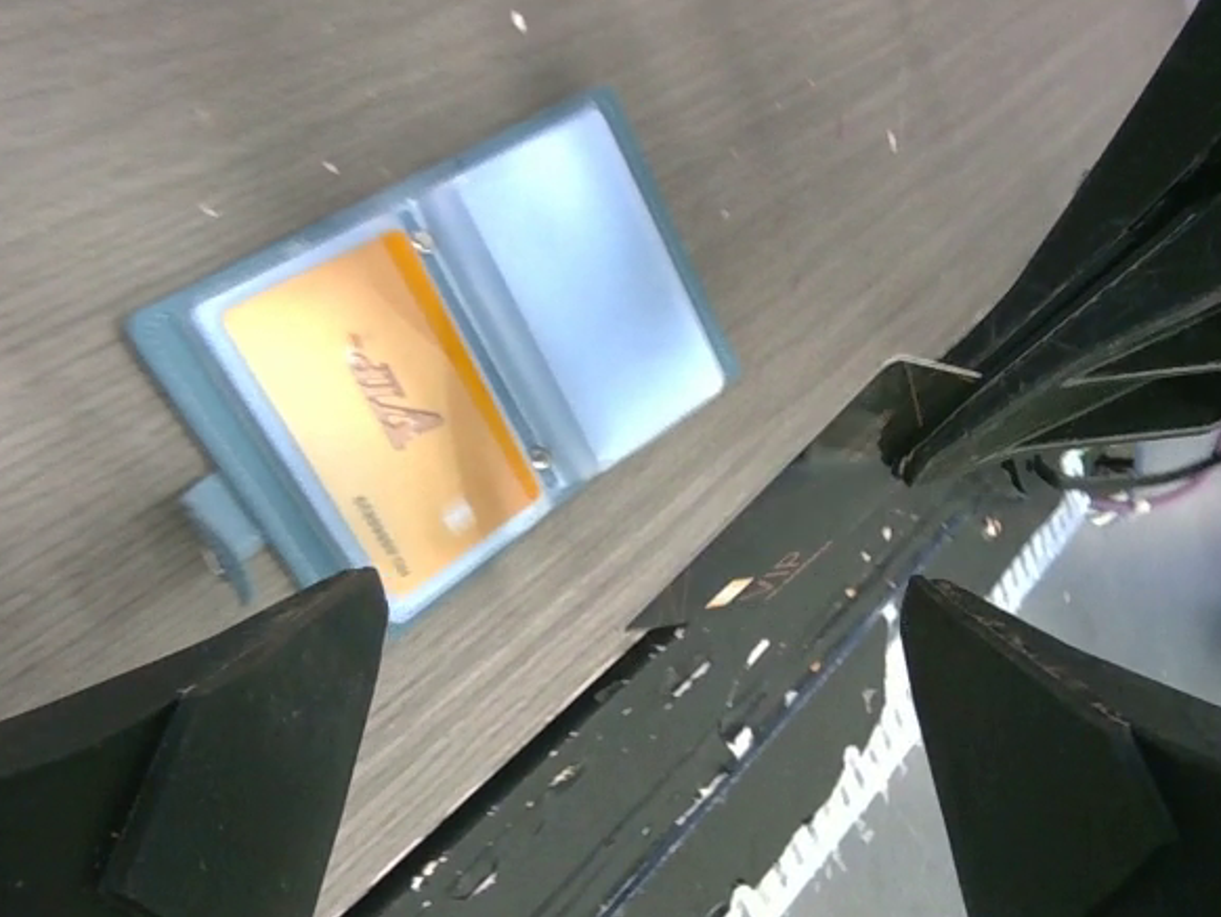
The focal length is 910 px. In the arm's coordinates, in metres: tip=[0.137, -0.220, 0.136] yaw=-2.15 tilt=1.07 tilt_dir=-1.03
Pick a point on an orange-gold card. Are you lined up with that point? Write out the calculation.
Orange-gold card: pixel (345, 338)
Going straight down, the gripper lands at: (353, 560)
Gap right in the image ≈ -0.008 m
Gap up in the image ≈ 0.058 m
Image right, in the arm's axes = (cos(yaw), sin(yaw)) = (cos(-2.15), sin(-2.15)) = (-0.547, -0.837)
Image up, in the arm's axes = (-sin(yaw), cos(yaw)) = (0.837, -0.547)
Move = gap right × image right + gap up × image up = -0.008 × (-0.547, -0.837) + 0.058 × (0.837, -0.547) = (0.053, -0.025) m
Target = tip + move = (0.137, -0.220) + (0.053, -0.025) = (0.190, -0.245) m
Distance to move = √(0.053² + (-0.025)²) = 0.059 m
Lined up (within 0.02 m)? 0.059 ≥ 0.02, so no
